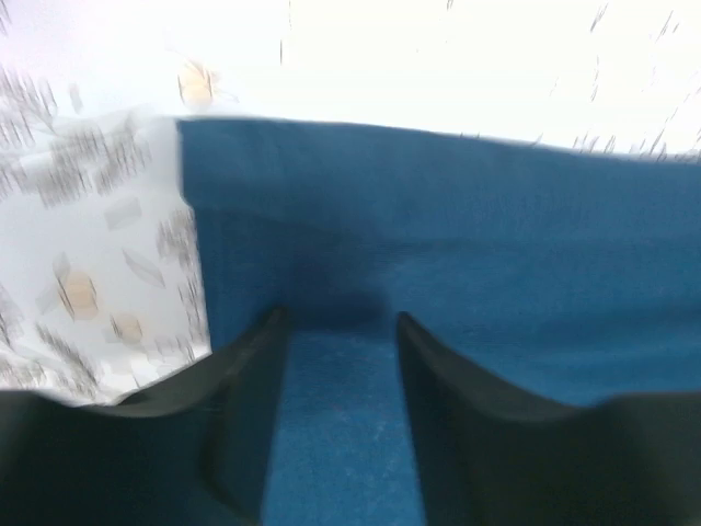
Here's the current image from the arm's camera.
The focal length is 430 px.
The navy cloth at (551, 263) sits 0.156 m from the camera.
Compared with the fingertips, the navy cloth at (551, 263) sits off to the side by 0.078 m to the right.
